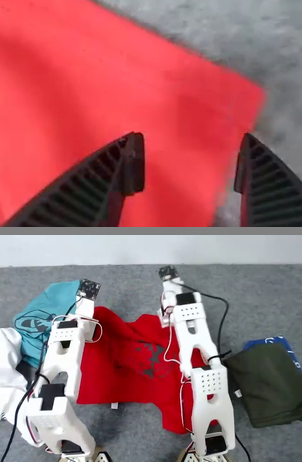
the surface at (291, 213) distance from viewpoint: 3.7 in
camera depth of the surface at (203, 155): 6.5 in
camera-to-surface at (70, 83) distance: 6.5 in
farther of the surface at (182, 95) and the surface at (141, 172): the surface at (182, 95)
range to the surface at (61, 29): 6.4 in
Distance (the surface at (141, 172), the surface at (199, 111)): 1.8 in
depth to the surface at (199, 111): 6.4 in
